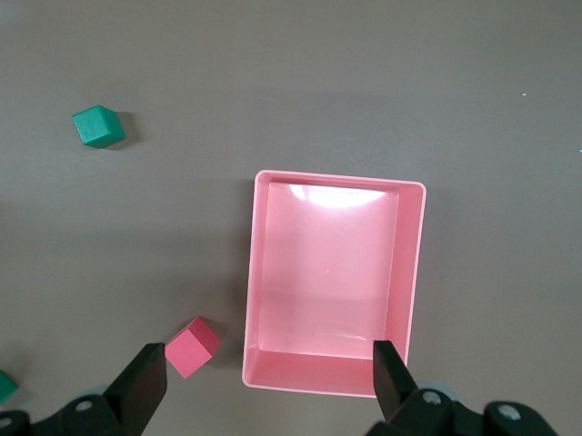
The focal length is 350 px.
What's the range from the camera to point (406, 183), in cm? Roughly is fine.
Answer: about 49 cm
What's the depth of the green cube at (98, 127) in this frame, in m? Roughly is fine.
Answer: about 0.54 m
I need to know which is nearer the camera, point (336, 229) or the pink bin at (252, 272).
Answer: the pink bin at (252, 272)
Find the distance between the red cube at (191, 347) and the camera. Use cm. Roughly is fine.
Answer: about 56 cm
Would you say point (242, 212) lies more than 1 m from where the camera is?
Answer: no
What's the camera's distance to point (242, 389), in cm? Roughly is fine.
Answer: about 63 cm
